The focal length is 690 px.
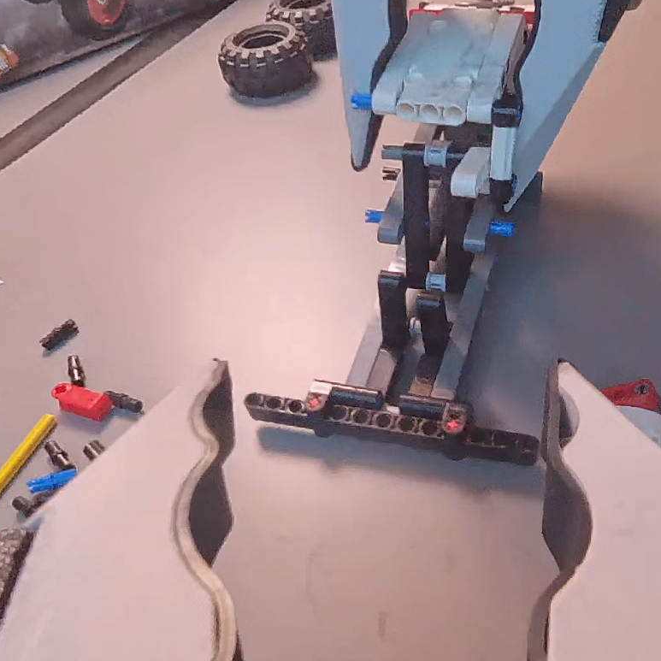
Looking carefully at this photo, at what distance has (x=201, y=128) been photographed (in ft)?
1.424

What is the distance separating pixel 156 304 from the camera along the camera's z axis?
0.317 m

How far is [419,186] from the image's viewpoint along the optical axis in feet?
0.830

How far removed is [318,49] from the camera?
47.9cm

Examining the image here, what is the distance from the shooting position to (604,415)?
0.363ft

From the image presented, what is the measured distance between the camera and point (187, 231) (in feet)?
1.169
